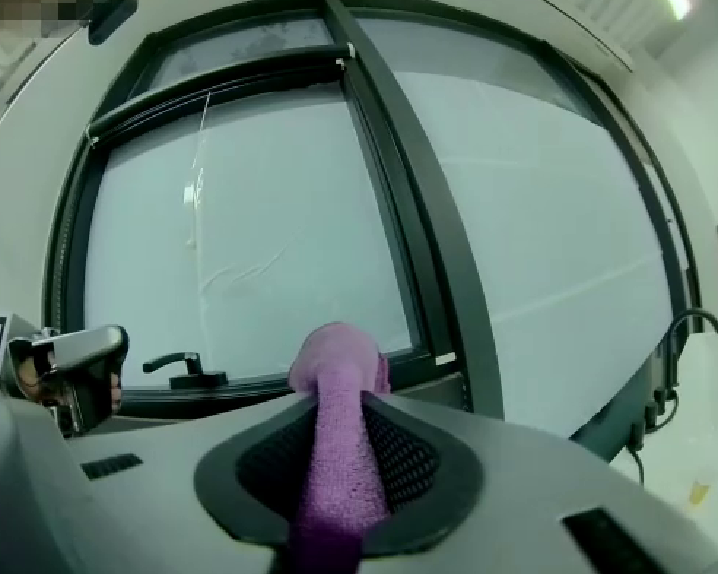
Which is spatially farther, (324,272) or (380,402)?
(324,272)

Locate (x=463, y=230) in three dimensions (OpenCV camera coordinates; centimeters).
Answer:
(17.3, -9.4, 34.1)

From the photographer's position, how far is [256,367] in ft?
1.236

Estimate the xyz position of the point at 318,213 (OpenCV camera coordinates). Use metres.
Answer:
(-0.081, -0.148, 0.428)

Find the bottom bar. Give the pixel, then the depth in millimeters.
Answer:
[242, 398], 293 millimeters

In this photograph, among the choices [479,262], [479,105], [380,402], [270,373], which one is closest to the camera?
[380,402]

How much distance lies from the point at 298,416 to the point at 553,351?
2.038ft

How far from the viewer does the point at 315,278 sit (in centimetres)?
40.9

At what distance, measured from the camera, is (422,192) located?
0.346 m

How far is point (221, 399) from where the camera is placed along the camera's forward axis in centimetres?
28.6

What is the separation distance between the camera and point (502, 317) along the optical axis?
42.7 cm

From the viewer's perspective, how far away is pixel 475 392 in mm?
300

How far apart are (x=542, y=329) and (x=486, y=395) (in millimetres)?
277

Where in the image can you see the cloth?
(339,453)

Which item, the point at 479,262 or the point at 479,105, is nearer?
the point at 479,262

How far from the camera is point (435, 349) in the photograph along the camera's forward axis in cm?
31.7

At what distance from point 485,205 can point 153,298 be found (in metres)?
0.781

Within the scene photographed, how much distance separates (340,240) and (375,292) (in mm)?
123

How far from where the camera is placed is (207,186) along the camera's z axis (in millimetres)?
421
